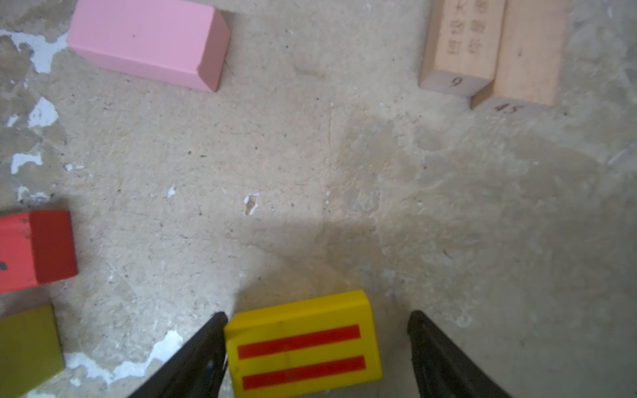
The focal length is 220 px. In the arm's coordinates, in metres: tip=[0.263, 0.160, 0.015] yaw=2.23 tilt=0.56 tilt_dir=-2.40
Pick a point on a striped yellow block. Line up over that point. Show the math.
Striped yellow block: at (302, 347)
Spot straight below the gripper: (315, 325)
Offset right in the image ≈ -0.004 m
Offset up in the image ≈ -0.002 m
Image right, in the arm's axes = (cos(yaw), sin(yaw)) = (cos(2.23), sin(2.23)) = (-0.612, 0.790)
Image up, in the arm's axes = (-sin(yaw), cos(yaw)) = (-0.790, -0.612)
Move = offset right * image right + offset up * image up = -0.004 * (-0.612, 0.790) + (-0.002) * (-0.790, -0.612) = (0.004, -0.002) m
New position = tip + move = (0.263, 0.160) + (0.004, -0.002) = (0.267, 0.158) m
Length of the move = sqrt(0.004^2 + (-0.002)^2) = 0.004 m
Already lined up (within 0.02 m)? 0.004 < 0.02, so yes
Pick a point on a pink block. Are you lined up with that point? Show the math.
Pink block: at (164, 40)
Spot straight below the gripper: (315, 325)
Offset right in the image ≈ -0.062 m
Offset up in the image ≈ 0.113 m
Image right, in the arm's axes = (cos(yaw), sin(yaw)) = (cos(2.23), sin(2.23)) = (-0.612, 0.790)
Image up, in the arm's axes = (-sin(yaw), cos(yaw)) = (-0.790, -0.612)
Move = offset right * image right + offset up * image up = -0.062 * (-0.612, 0.790) + 0.113 * (-0.790, -0.612) = (-0.051, -0.118) m
New position = tip + move = (0.263, 0.160) + (-0.051, -0.118) = (0.212, 0.042) m
Length of the move = sqrt((-0.051)^2 + (-0.118)^2) = 0.129 m
Lined up (within 0.02 m)? 0.129 >= 0.02, so no
